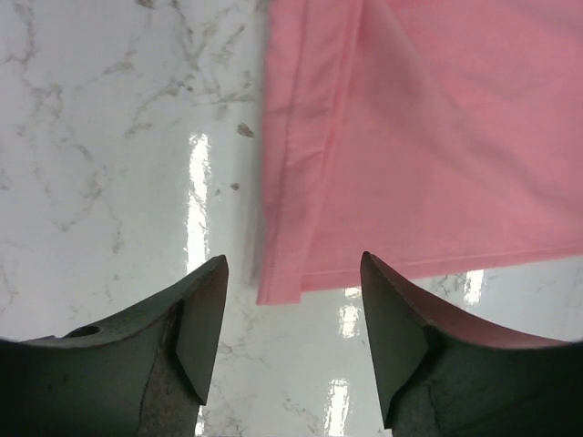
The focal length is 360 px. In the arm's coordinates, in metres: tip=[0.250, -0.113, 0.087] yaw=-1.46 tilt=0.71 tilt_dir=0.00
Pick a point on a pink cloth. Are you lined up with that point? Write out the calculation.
Pink cloth: pixel (424, 118)
Spot straight below the gripper: (283, 228)
Error right in the image ≈ 0.087 m
Error up in the image ≈ 0.066 m
Image right, in the arm's axes = (cos(yaw), sin(yaw)) = (cos(-1.46), sin(-1.46)) = (0.111, -0.994)
Image up, in the arm's axes = (-sin(yaw), cos(yaw)) = (0.994, 0.111)
Move = error right × image right + error up × image up = 0.087 × (0.111, -0.994) + 0.066 × (0.994, 0.111) = (0.075, -0.079) m
Target = tip + move = (0.250, -0.113) + (0.075, -0.079) = (0.325, -0.192) m
Distance to move = √(0.075² + (-0.079)²) = 0.109 m
Lined up (within 0.02 m)? 0.109 ≥ 0.02, so no
